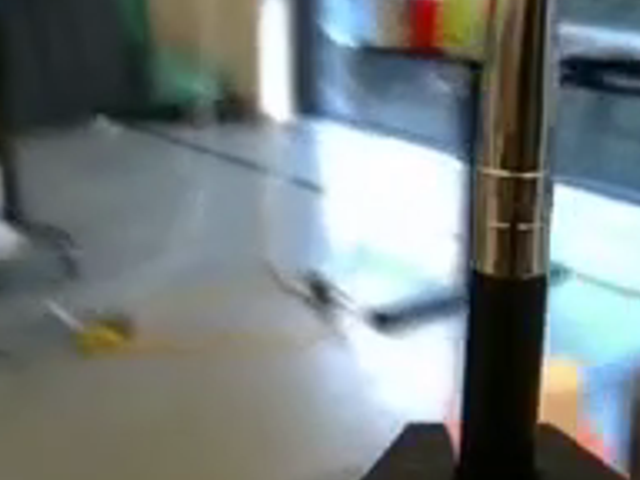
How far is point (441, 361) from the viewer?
9.129 feet

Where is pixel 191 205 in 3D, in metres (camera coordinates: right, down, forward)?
(-0.480, -0.130, 4.130)

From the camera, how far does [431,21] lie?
2646mm

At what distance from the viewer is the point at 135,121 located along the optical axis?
17.614ft

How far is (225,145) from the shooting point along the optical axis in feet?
16.45

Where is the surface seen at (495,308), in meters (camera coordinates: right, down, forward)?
(0.015, 0.006, 0.091)

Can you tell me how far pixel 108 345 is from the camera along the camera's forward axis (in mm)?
2896

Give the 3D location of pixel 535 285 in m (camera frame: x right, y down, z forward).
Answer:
(0.018, 0.004, 0.091)

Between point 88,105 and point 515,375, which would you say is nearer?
point 515,375

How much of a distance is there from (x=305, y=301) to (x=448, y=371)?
0.61 meters

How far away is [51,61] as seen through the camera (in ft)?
16.10

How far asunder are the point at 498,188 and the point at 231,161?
184.38 inches

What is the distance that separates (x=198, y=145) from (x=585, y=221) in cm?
191.5

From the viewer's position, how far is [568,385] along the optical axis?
1.099 ft

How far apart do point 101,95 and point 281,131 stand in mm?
860

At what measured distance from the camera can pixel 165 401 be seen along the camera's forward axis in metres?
2.57

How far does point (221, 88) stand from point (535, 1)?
5262mm

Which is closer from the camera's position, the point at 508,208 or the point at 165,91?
the point at 508,208

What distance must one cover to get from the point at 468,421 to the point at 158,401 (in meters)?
2.53

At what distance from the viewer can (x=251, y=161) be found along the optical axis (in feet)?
15.56
